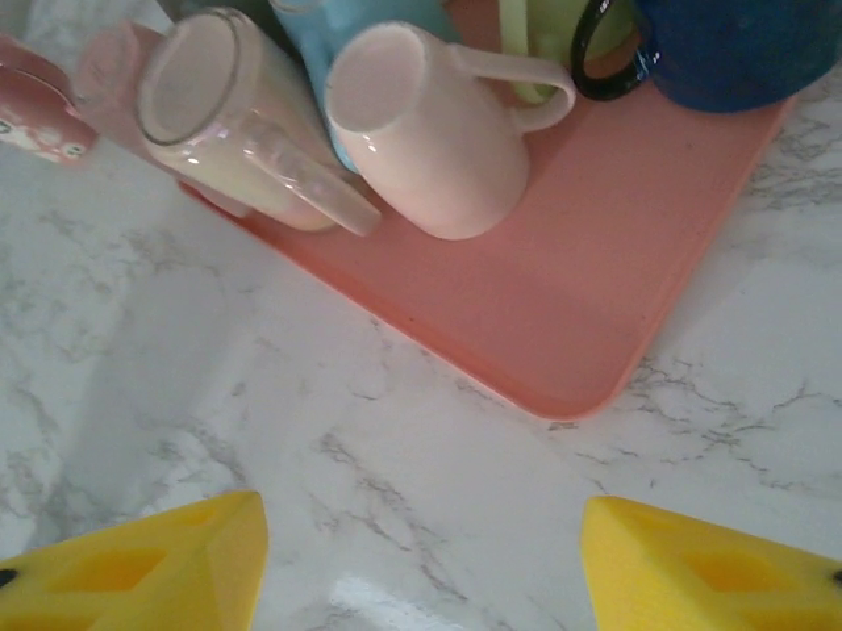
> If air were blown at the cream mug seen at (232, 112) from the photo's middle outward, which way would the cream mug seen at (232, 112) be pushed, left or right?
Left
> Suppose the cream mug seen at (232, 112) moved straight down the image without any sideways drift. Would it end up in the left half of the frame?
Yes
